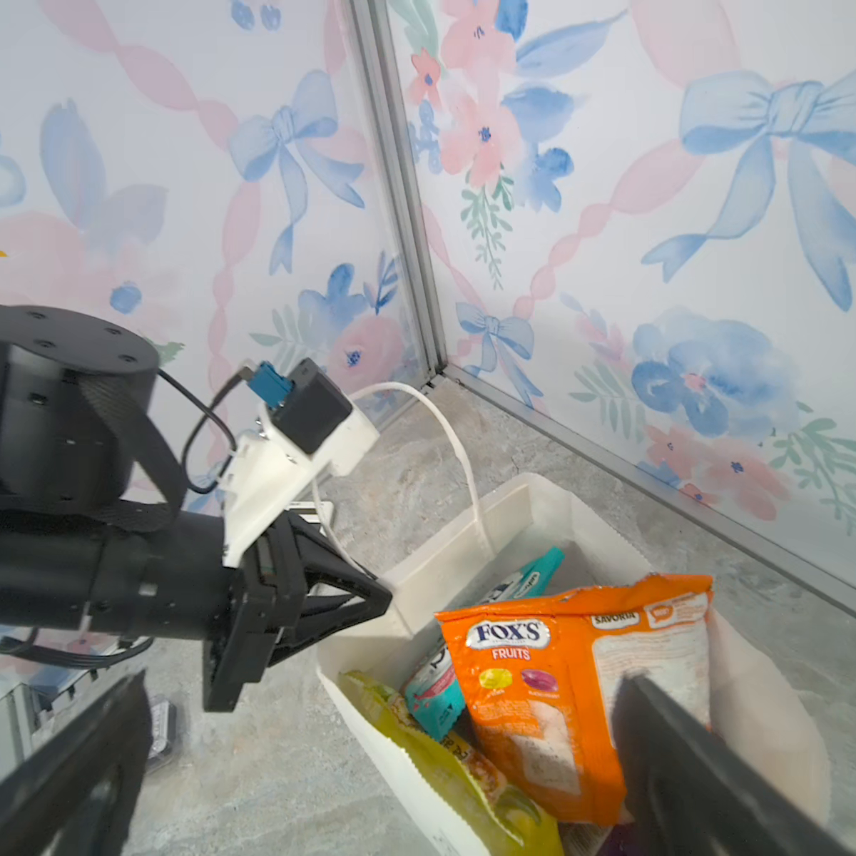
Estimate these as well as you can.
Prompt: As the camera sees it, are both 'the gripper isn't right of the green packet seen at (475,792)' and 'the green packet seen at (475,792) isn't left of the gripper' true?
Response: yes

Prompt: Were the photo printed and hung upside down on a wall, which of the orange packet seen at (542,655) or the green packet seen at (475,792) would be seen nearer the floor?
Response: the orange packet

